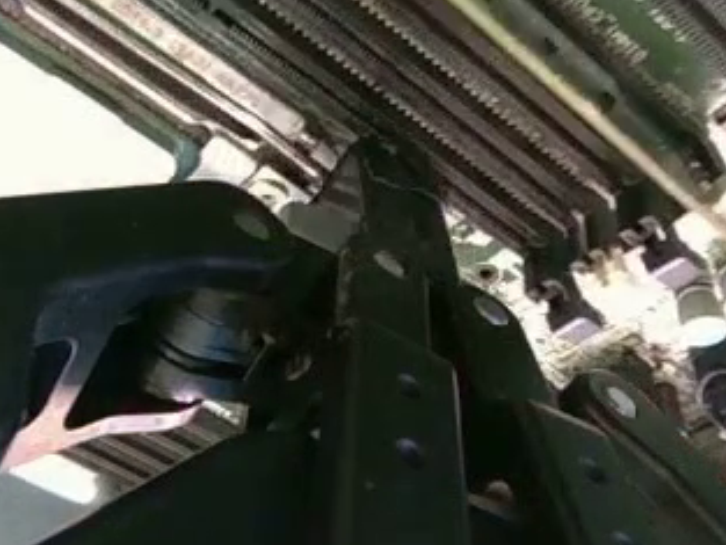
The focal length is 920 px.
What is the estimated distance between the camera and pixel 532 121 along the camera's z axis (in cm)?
14.9

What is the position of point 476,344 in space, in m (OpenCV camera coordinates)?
(0.014, 0.009, 0.114)

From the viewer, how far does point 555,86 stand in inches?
5.66

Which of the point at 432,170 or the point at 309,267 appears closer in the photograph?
the point at 309,267

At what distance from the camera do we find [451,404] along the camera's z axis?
93 mm

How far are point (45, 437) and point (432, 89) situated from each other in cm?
8.2

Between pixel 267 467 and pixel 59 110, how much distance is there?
8.9 cm

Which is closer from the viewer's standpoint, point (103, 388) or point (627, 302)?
point (103, 388)

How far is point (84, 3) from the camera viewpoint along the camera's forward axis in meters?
0.139

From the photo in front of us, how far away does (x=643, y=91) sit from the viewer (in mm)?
147

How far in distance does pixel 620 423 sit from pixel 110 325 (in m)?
0.061

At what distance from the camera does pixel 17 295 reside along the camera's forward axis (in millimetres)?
81

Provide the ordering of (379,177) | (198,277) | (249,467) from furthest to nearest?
(379,177) > (198,277) > (249,467)

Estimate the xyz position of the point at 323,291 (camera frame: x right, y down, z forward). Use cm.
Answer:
(-0.5, 0.2, 11.8)

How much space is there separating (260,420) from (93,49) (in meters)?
0.071

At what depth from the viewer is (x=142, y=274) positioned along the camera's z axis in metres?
0.094

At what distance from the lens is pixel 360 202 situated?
137mm

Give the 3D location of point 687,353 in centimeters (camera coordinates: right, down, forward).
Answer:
(6.5, 1.6, 18.8)

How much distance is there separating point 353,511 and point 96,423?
0.039 metres

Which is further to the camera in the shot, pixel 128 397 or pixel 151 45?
pixel 151 45

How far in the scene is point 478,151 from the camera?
6.08 inches

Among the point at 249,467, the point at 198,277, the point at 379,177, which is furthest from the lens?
the point at 379,177
